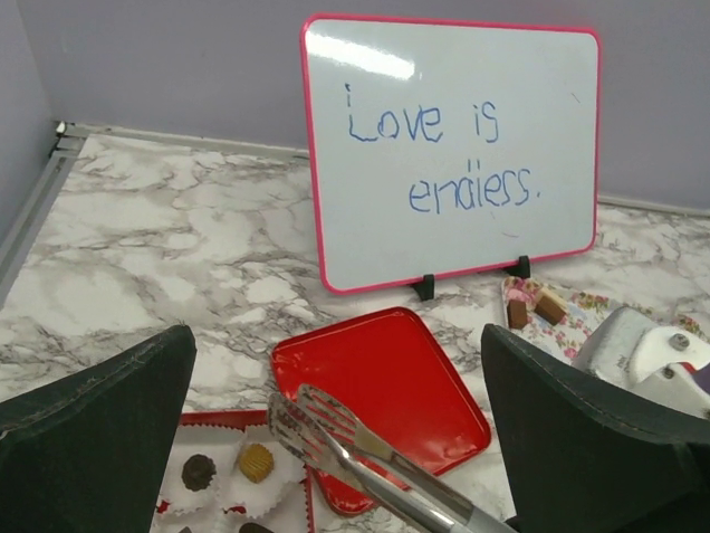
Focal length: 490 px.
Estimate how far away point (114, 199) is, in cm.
60.0
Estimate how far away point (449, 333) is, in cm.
57.8
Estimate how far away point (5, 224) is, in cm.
57.9
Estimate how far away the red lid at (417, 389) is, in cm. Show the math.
Physical span ≈ 21.3 cm
Edges: (309, 333), (488, 426)
Apparent span = √((488 − 309)² + (426 − 333)²) = 202 px
Depth = focal length × physical span / apparent span = 490 × 21.3 / 202 = 51.7 cm
